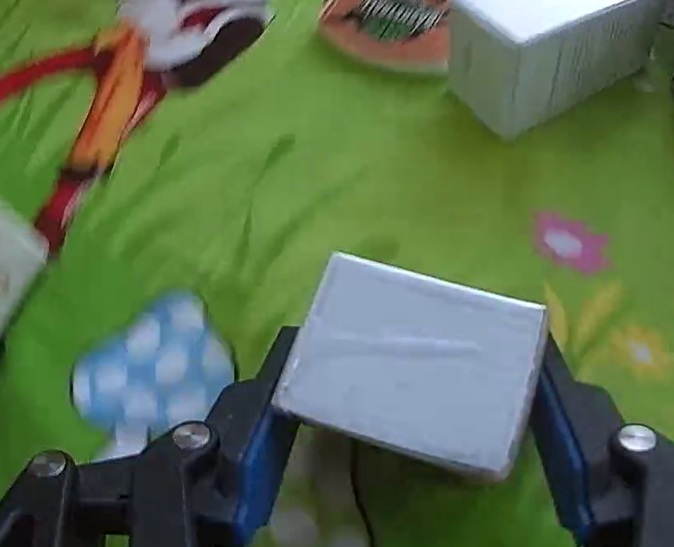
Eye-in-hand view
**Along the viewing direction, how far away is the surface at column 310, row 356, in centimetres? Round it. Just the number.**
9

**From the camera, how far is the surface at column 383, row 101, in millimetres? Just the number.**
177

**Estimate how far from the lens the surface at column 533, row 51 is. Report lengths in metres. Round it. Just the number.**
0.13

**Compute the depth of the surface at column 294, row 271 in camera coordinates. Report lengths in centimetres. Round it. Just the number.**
15

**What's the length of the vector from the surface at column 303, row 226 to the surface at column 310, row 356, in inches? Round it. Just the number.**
3

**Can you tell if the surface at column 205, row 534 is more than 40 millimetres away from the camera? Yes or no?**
Yes

